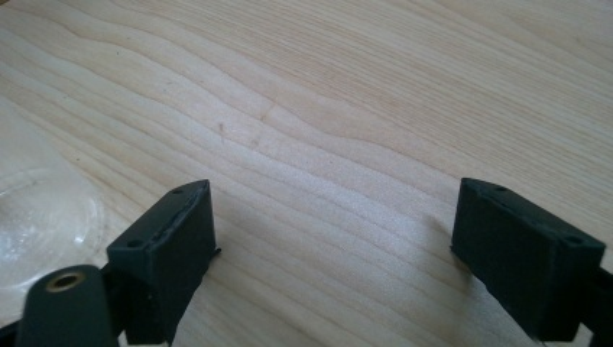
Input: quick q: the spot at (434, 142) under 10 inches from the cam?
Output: yes
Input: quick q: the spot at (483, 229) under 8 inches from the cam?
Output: yes
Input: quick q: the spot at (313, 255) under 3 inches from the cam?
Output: no
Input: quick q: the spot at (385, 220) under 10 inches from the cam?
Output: yes
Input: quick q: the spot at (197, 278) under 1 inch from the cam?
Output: no
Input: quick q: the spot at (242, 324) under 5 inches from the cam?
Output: yes
